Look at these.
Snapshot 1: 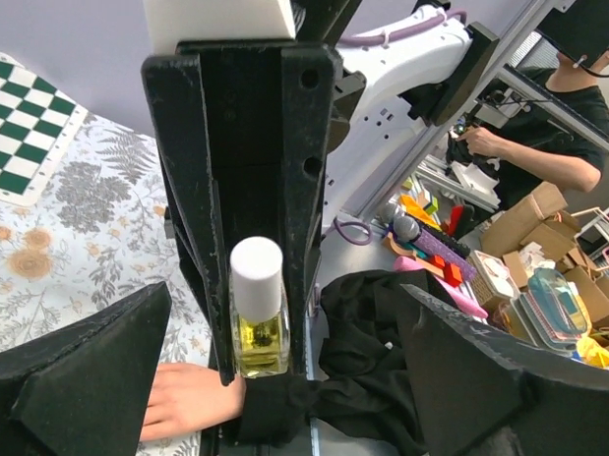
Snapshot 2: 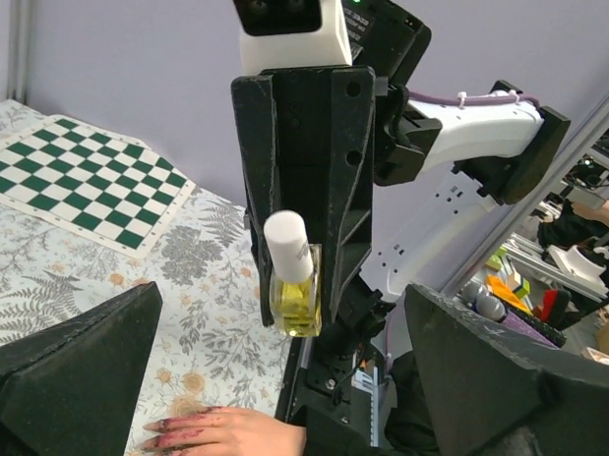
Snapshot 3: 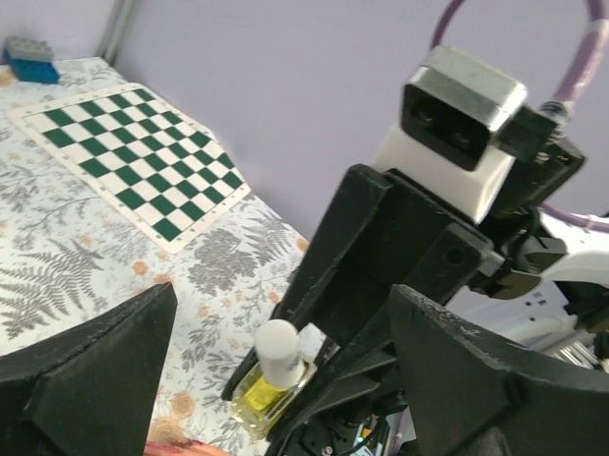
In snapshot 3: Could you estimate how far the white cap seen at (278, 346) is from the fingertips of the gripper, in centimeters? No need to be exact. 2 cm.
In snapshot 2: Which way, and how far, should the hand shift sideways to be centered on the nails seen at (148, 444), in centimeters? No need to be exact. Left 14 cm.
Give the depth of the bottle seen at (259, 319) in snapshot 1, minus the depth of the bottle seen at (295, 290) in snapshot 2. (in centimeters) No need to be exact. -4 cm.
